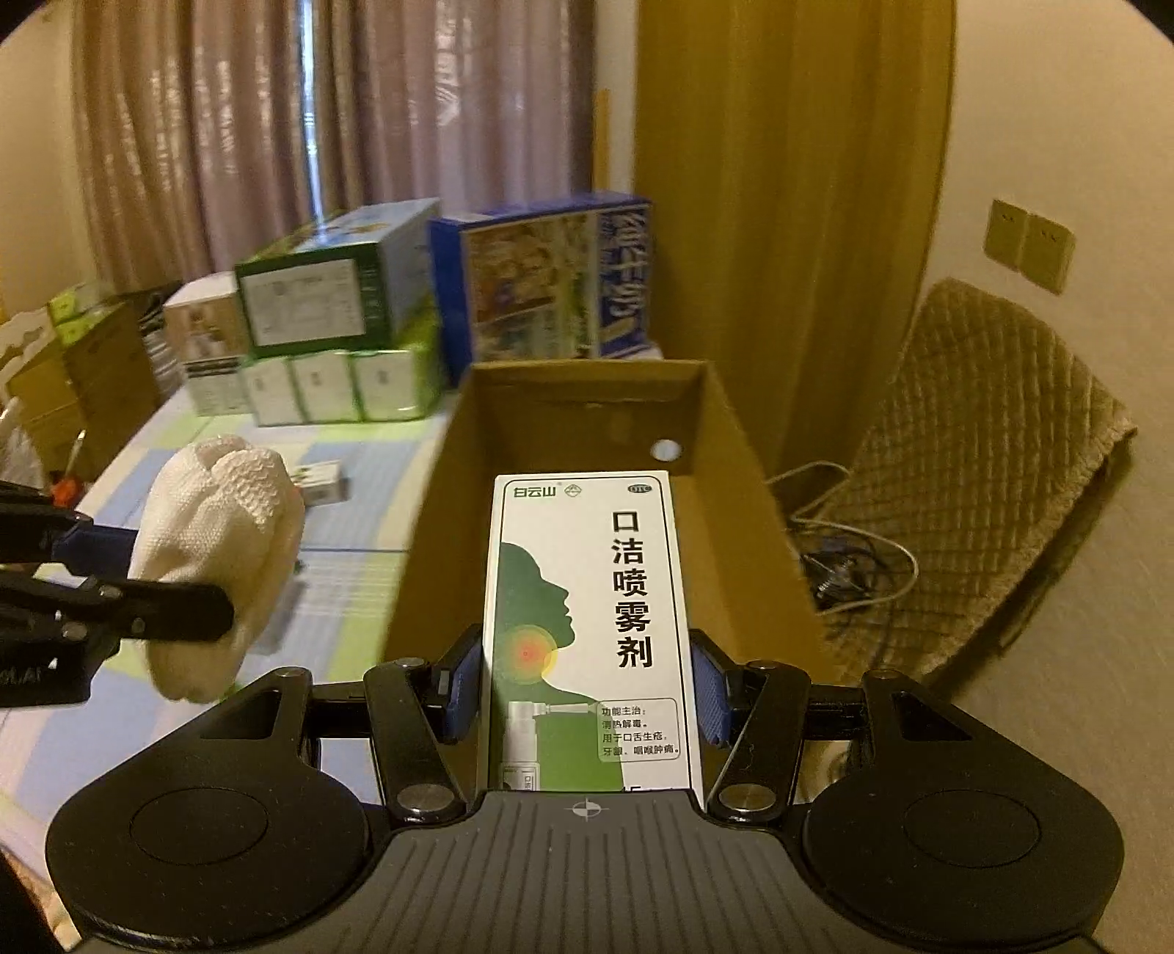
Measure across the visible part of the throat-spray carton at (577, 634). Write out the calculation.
True span: about 5.0 cm
Edges: (482, 634), (687, 634)
Apparent span = 687 - 482 = 205 px
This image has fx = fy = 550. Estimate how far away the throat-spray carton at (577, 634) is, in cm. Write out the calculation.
Depth = focal length * true span / apparent span = 550 * 5.0 / 205 = 13.4 cm
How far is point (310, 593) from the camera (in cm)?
43.4
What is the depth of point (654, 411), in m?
0.49
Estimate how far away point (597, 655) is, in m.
0.13
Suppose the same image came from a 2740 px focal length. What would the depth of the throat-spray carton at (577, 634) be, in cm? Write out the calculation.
Depth = focal length * true span / apparent span = 2740 * 5.0 / 205 = 66.8 cm
